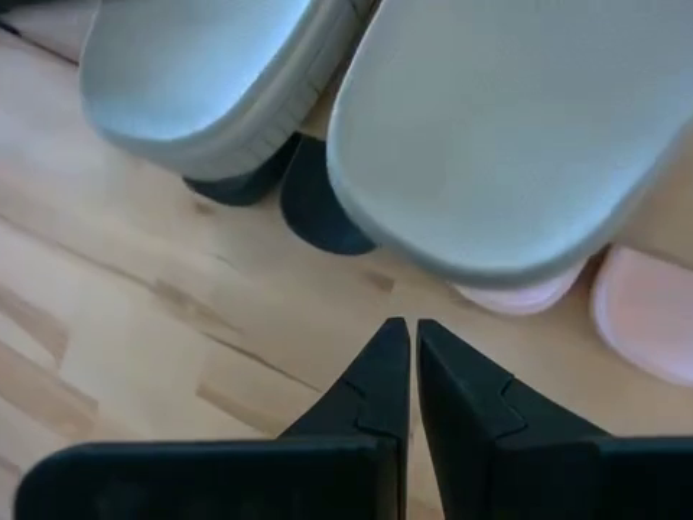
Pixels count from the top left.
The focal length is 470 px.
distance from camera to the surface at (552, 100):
10.5 cm
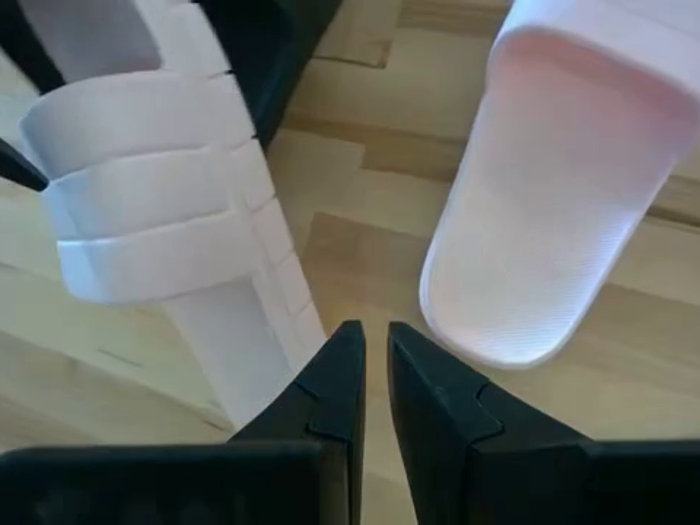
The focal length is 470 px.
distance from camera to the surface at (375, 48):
27.1 cm
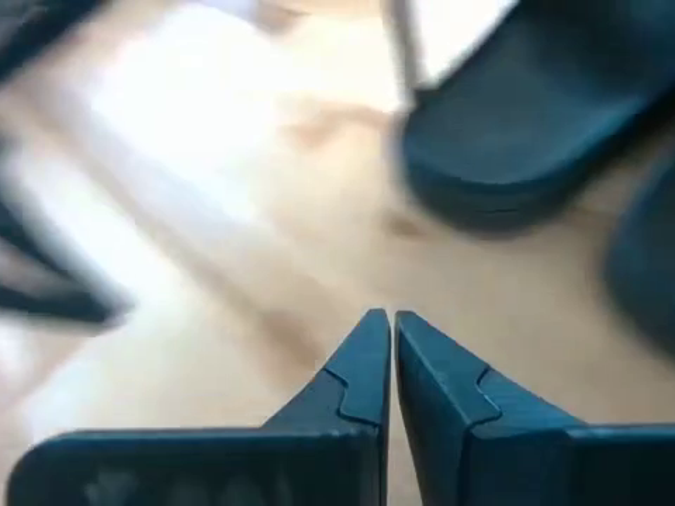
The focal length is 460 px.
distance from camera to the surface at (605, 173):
17.5 cm
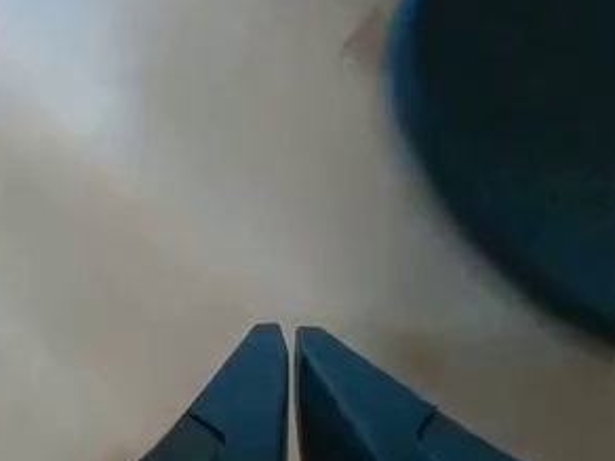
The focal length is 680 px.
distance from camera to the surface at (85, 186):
14.6 cm
